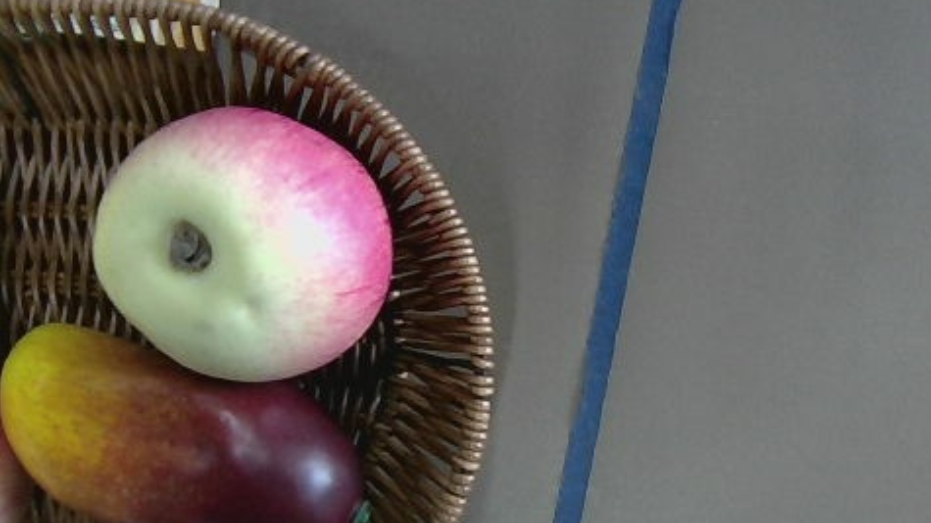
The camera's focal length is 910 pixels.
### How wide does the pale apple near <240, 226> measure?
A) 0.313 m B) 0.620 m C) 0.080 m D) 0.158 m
C

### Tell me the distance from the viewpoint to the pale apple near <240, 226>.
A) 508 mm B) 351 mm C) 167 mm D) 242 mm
D

